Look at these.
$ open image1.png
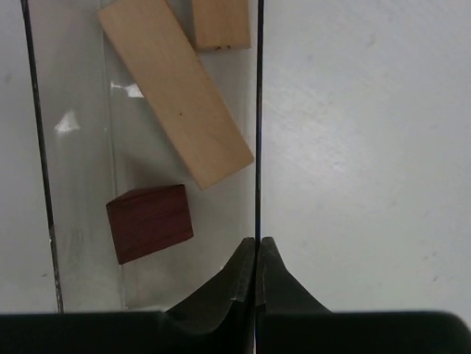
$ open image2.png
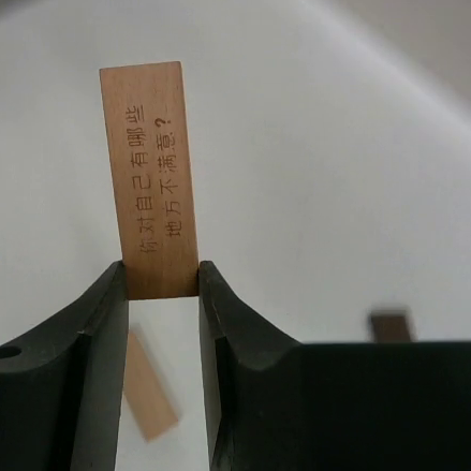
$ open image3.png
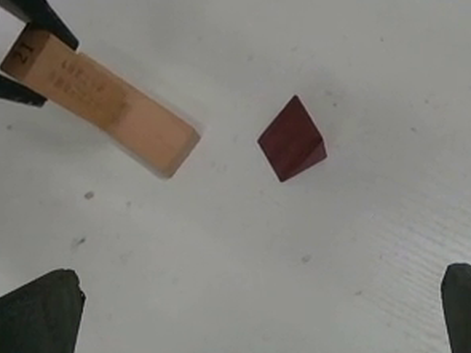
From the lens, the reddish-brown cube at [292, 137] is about 33.1 cm away.
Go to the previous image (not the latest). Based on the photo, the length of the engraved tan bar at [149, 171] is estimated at 7.5 cm.
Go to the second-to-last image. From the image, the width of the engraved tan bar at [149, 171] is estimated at 2.5 cm.
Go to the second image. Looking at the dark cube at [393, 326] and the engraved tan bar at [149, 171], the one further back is the dark cube.
